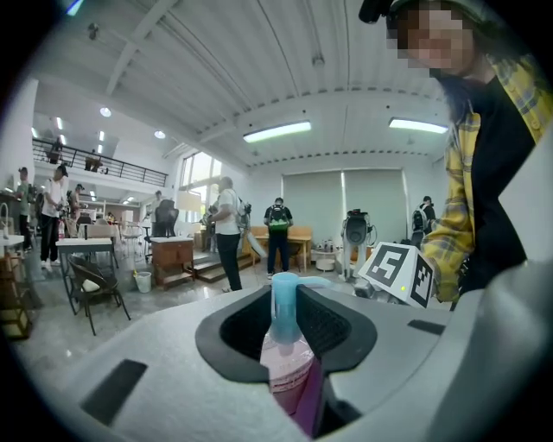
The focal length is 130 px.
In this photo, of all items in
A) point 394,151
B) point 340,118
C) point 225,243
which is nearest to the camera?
point 225,243

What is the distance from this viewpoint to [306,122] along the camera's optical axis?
5.531 feet

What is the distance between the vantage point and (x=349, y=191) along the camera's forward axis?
10.547 ft

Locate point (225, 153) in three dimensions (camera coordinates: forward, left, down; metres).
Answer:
(2.984, 1.465, -1.760)

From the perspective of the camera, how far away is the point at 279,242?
2.403 m

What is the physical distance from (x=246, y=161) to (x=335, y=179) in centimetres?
262.4

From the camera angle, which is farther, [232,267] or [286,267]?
[286,267]

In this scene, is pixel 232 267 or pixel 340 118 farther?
pixel 340 118

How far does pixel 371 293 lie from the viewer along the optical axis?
0.143 metres

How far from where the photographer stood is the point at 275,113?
1.845 metres

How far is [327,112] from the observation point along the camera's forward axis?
175.7cm

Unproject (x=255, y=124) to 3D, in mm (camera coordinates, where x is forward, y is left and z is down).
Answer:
(2118, 507, -1835)

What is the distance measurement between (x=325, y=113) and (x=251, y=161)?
8.160 ft

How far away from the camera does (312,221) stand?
354.3 centimetres

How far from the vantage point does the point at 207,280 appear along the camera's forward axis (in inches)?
78.22

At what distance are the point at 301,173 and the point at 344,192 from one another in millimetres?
1317

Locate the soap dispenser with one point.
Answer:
(284, 367)

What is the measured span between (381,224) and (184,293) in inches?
171.79
